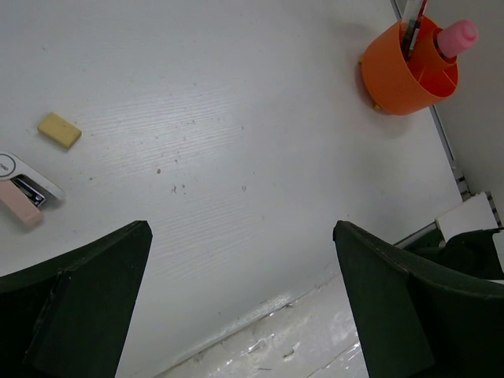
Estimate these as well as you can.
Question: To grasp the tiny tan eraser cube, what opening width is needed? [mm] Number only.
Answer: 23

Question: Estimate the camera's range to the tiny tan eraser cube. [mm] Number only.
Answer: 302

